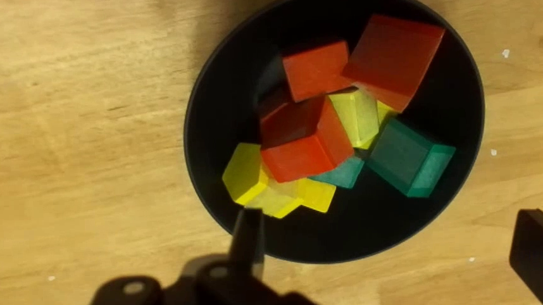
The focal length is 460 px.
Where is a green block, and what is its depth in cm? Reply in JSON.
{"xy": [410, 160], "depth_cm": 28.8}
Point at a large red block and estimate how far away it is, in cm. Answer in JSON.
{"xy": [314, 65], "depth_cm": 26.2}
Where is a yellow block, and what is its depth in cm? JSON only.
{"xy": [354, 103], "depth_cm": 27.2}
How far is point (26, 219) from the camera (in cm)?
33.5
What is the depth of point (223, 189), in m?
0.294
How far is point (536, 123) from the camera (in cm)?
35.3
